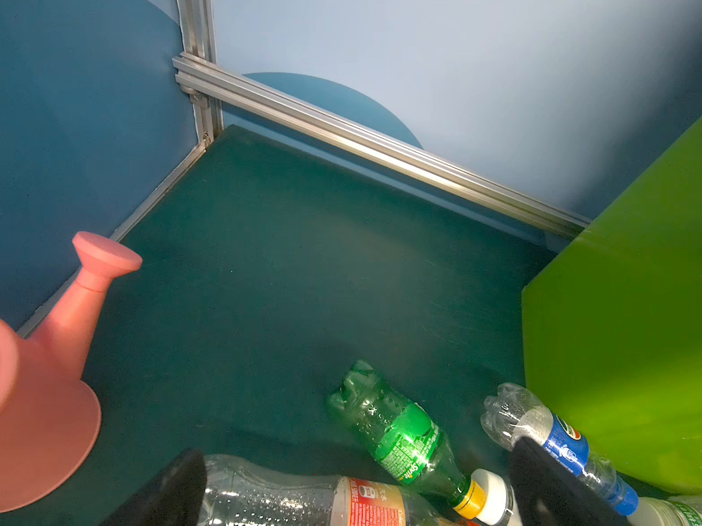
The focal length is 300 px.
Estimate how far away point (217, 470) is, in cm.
24.2
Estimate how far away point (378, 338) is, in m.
0.369
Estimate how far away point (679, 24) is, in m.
0.318
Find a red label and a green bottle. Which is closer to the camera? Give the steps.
Red label: pixel (374, 498), depth ~ 23.4 cm
Green bottle: pixel (392, 426), depth ~ 26.9 cm
Compare the depths: 23.4 < 26.9
Closer to the camera: red label
